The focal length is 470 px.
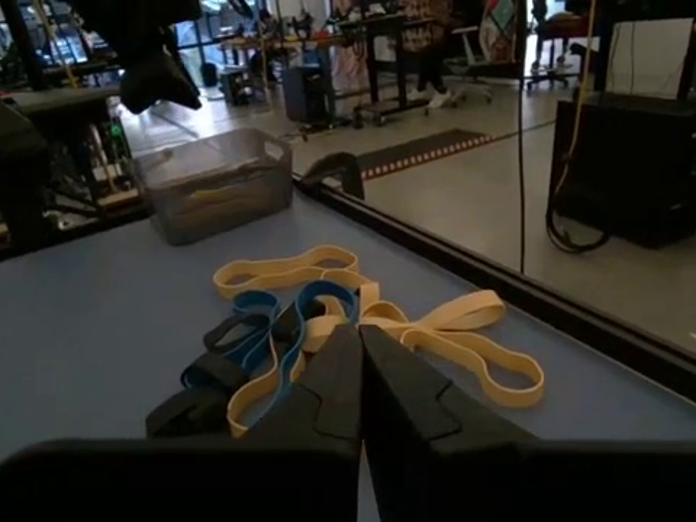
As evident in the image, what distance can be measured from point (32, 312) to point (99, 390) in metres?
0.182

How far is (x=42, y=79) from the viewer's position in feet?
4.211

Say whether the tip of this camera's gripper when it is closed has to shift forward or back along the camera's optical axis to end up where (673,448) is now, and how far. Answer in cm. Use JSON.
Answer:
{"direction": "back", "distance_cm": 7.2}

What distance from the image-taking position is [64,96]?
3.317 ft

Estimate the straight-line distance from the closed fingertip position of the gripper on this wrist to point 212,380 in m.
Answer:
0.233

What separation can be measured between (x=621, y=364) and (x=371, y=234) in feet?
0.937

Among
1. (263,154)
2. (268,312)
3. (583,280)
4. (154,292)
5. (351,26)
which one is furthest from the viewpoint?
(351,26)

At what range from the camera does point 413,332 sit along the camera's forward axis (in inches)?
13.45

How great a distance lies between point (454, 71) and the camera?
497.3cm

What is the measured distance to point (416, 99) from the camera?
4991mm

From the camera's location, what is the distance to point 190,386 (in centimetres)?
31.6

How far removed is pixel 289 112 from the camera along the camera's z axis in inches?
197.82

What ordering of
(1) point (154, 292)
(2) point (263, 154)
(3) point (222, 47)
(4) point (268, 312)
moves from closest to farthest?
(4) point (268, 312) < (1) point (154, 292) < (2) point (263, 154) < (3) point (222, 47)

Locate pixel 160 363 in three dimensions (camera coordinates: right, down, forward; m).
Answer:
(-0.150, 0.082, 0.367)

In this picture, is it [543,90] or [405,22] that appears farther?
[543,90]

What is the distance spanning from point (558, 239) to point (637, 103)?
652 millimetres

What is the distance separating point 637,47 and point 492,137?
1.546 meters

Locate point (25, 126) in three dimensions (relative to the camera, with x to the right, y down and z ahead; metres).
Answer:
(-0.405, -0.169, 0.562)

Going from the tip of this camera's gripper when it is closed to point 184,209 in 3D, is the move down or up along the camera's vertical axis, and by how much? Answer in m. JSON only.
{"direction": "up", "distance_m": 0.081}

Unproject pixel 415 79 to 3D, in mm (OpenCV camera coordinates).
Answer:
(700, -1915, 5025)

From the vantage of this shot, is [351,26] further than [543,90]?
No

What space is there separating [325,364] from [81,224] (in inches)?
26.15

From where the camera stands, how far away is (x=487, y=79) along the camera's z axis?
5.382m

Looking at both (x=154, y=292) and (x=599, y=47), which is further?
(x=599, y=47)

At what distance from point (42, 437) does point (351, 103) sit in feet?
16.896

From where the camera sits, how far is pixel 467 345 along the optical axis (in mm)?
342

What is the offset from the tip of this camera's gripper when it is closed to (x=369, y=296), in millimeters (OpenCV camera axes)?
(13, 10, 277)
